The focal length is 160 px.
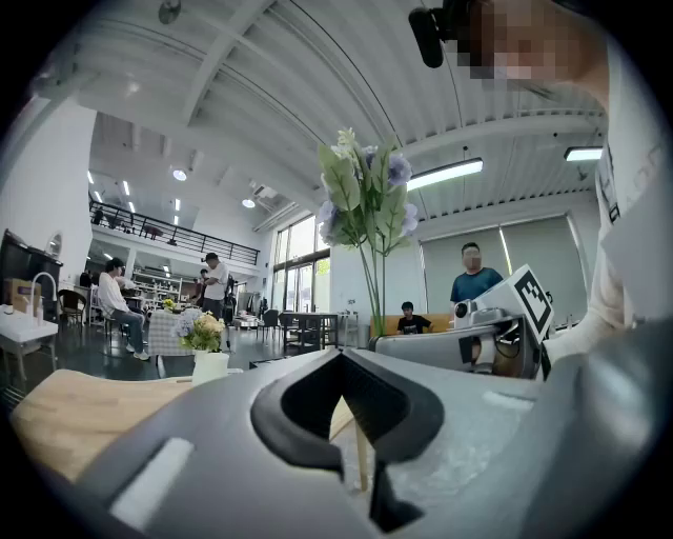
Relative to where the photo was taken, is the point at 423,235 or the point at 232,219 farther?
the point at 232,219

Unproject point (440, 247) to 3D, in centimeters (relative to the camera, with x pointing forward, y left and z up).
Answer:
(293.0, -210.4, 44.2)

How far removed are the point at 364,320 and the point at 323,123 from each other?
3463 millimetres

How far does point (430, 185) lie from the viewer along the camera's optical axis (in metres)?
2.052

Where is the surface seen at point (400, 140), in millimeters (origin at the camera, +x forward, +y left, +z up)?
(1404, -687, 1424)

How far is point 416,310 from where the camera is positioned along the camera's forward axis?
2.912 metres

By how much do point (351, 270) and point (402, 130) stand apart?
9.887ft

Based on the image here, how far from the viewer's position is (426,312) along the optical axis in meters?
2.820

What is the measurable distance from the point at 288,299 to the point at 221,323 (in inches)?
190.99

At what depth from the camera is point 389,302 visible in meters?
3.245

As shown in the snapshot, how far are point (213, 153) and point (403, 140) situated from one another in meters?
2.040

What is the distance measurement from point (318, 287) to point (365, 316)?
1.802 meters

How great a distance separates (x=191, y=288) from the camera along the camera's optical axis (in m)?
4.988

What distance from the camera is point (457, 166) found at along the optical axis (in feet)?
4.334

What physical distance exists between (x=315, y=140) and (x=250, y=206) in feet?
17.274

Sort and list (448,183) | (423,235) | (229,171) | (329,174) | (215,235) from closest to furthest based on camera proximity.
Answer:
1. (329,174)
2. (448,183)
3. (423,235)
4. (229,171)
5. (215,235)

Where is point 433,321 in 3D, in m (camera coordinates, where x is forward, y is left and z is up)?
(2.447, -1.667, -0.911)

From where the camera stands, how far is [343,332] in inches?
124.88

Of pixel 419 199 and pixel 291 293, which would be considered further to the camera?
pixel 291 293

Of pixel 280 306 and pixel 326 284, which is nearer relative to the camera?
pixel 326 284

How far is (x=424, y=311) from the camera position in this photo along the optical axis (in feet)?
9.296

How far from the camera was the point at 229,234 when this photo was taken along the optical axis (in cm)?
587.5

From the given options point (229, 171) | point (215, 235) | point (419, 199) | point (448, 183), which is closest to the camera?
point (448, 183)
